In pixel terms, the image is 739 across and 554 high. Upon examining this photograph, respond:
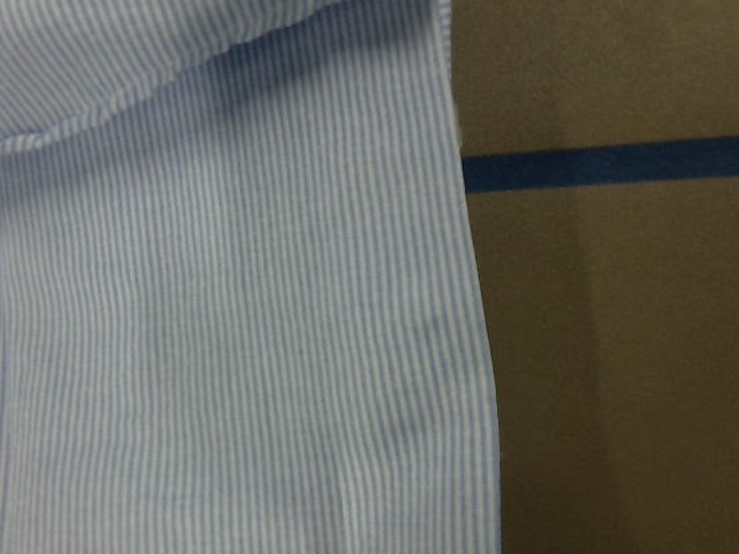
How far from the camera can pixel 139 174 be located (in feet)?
0.594

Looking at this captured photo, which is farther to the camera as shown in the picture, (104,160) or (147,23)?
(104,160)

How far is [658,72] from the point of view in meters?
0.154

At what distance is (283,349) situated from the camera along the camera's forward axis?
170 millimetres

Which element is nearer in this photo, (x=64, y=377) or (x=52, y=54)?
(x=52, y=54)

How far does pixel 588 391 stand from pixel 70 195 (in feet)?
0.522

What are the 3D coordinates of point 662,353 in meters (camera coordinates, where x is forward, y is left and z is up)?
(0.157, -0.074, -0.019)

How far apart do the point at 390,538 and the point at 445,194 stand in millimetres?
88

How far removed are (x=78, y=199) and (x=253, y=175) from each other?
2.23 inches

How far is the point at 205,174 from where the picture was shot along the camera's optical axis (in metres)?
0.177

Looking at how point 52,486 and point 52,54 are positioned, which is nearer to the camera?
point 52,54

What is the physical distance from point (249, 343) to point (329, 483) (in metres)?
0.044

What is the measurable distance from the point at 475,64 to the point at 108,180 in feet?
0.365

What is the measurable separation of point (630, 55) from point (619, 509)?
116mm

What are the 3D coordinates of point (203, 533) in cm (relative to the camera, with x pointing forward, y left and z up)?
(17.1, 4.5, -7.0)

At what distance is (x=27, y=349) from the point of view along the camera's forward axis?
0.189m

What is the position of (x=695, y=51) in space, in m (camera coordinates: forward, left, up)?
(0.152, -0.081, 0.056)

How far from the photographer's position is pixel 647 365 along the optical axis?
158mm

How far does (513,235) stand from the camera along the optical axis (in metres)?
0.164

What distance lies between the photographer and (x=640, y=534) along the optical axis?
6.29 inches

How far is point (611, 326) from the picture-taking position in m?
0.159
